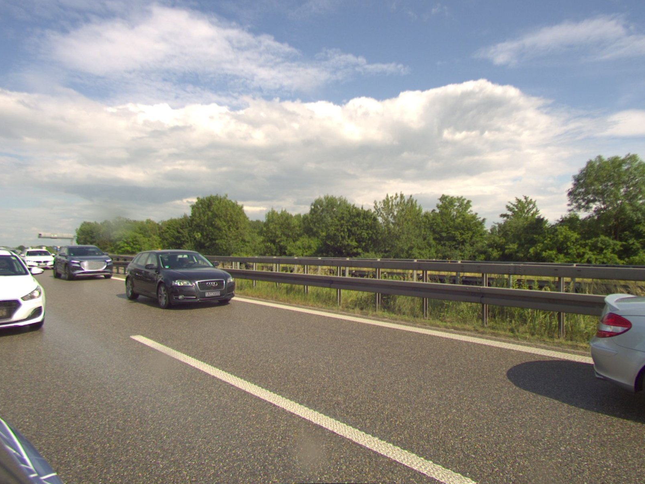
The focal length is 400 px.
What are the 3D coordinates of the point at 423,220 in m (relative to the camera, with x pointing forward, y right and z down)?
(43.27, 11.01, -2.24)

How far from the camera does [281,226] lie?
56562mm

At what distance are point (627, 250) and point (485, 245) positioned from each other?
14083mm

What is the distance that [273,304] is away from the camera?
35.0ft

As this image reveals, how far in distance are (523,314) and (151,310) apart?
822 centimetres

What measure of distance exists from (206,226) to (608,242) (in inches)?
2545

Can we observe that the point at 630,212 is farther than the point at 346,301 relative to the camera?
Yes

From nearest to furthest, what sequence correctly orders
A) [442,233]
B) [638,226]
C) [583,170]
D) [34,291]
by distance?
[34,291] → [638,226] → [583,170] → [442,233]

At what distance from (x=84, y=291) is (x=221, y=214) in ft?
175

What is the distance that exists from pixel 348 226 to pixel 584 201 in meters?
21.8

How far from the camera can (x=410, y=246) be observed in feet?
134

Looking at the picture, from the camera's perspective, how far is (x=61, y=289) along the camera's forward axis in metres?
15.1

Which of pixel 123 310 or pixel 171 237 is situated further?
pixel 171 237

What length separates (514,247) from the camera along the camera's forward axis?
31460mm

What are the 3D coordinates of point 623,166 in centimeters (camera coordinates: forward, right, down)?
(2732, 2092, -510)

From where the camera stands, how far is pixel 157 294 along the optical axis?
998 cm

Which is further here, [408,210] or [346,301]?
[408,210]

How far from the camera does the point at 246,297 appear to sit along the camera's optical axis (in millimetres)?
12282

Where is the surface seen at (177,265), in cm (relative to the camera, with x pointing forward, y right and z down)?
(1193, -423, 66)

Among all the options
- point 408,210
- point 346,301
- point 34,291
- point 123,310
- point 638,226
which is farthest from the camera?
point 408,210

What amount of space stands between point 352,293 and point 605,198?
2602 cm

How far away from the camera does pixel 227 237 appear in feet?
224

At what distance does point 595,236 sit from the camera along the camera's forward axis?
94.5ft
